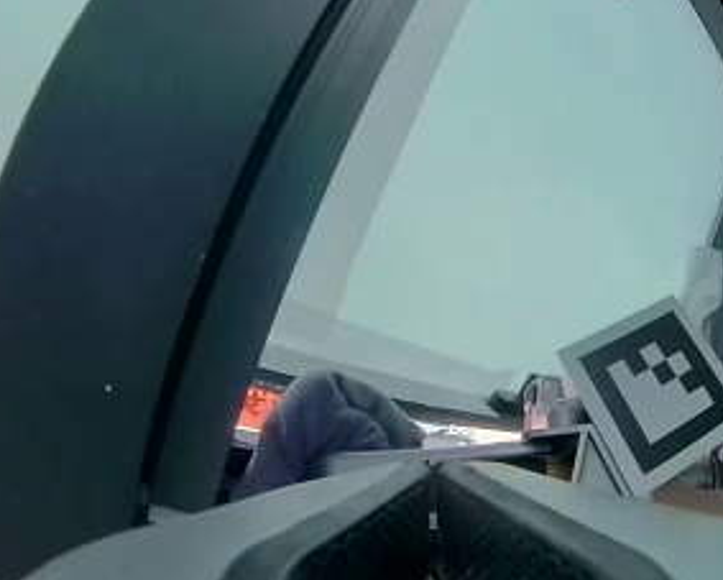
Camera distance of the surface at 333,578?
around 7.0 centimetres
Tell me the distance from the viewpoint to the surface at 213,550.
around 6.7 centimetres
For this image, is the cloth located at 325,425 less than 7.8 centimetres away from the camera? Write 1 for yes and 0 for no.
0
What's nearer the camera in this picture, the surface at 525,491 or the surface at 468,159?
the surface at 525,491
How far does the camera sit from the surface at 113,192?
around 11.7 centimetres
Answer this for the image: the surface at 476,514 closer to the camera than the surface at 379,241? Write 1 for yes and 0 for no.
1
